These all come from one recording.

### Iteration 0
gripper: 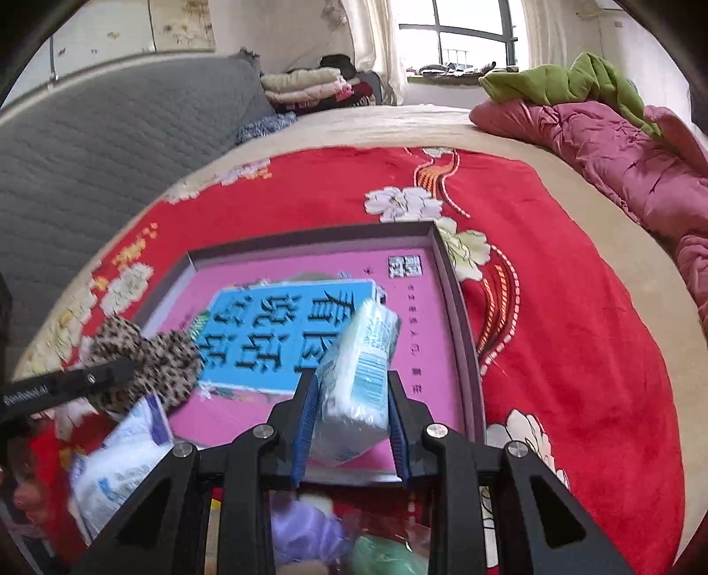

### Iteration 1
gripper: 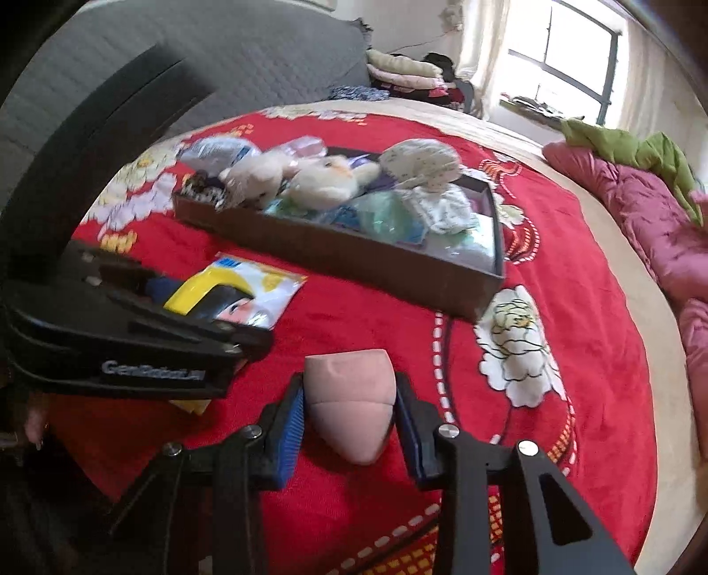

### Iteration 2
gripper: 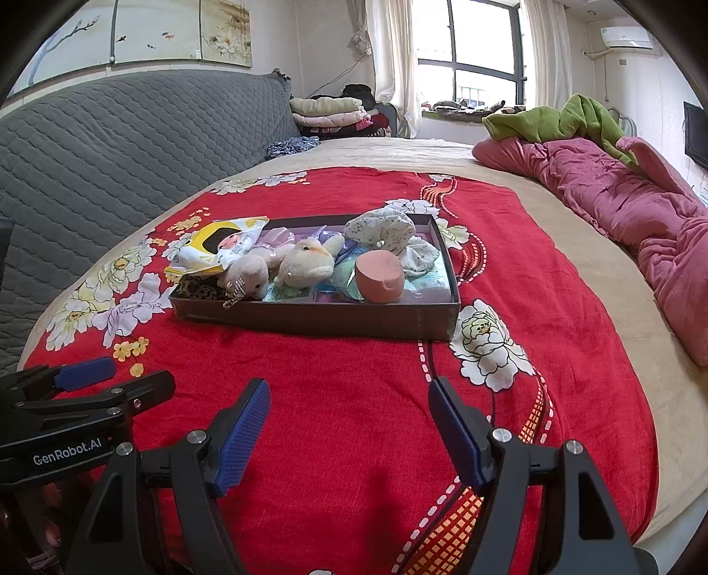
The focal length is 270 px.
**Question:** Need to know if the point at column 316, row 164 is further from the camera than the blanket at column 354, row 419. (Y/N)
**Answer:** Y.

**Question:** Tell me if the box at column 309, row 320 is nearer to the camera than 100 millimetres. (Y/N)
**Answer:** N.

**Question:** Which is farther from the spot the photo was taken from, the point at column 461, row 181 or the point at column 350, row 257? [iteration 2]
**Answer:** That's the point at column 461, row 181.

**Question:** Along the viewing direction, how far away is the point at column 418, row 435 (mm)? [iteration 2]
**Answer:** That's 167 millimetres.

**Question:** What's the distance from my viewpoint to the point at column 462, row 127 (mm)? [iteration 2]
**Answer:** Looks like 2168 millimetres.

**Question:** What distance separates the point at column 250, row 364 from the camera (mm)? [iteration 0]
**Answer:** 195 millimetres from the camera.

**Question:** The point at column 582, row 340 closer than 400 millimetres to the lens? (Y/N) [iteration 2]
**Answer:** Y.

